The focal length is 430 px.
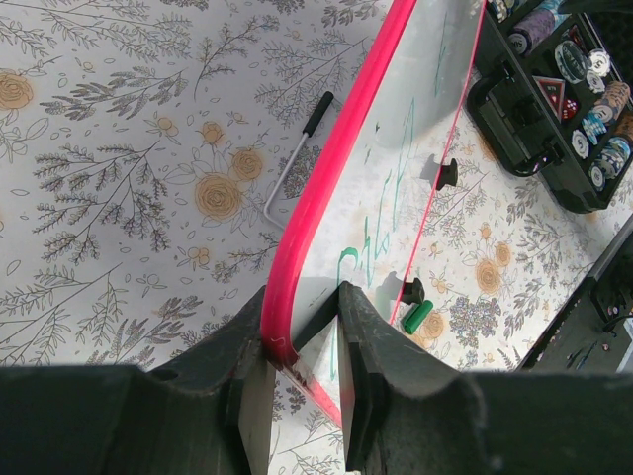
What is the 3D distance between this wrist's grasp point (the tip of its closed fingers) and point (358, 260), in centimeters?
2.2

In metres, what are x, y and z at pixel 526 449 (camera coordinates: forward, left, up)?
(0.030, -0.015, -0.015)

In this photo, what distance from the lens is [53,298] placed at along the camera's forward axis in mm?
285

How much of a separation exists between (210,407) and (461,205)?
0.485 meters

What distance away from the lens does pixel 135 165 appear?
0.326 meters

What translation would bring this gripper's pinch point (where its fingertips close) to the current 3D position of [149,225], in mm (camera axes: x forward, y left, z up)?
(175, 125, 30)

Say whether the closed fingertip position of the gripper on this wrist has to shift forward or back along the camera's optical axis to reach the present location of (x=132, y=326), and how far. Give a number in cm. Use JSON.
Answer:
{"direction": "forward", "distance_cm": 15.6}

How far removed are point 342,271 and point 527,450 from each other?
108 millimetres

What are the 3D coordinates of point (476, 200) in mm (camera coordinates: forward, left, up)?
(511, -192, 45)

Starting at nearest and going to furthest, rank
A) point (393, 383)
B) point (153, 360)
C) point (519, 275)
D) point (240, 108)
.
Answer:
point (393, 383)
point (153, 360)
point (240, 108)
point (519, 275)

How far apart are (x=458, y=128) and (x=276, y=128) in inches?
9.72

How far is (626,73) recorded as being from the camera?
2.127 ft

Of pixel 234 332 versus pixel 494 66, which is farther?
pixel 494 66

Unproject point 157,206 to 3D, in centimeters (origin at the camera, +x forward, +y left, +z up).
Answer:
(32.9, 12.3, 2.4)

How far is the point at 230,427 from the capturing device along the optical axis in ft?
0.205

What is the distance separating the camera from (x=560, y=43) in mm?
565

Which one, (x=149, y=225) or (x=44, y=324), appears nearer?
(x=44, y=324)

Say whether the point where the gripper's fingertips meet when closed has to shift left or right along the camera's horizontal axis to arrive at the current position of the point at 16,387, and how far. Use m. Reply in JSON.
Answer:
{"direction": "left", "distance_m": 0.022}

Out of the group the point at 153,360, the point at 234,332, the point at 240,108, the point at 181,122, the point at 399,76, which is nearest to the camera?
the point at 234,332

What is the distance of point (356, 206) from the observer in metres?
0.133

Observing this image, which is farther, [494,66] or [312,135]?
[494,66]

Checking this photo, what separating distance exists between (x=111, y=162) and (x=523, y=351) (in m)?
0.483

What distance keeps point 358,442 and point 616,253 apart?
706mm

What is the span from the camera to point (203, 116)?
0.360m

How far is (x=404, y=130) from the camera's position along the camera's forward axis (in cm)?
17.6

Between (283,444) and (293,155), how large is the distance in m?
0.249

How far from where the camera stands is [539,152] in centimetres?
54.3
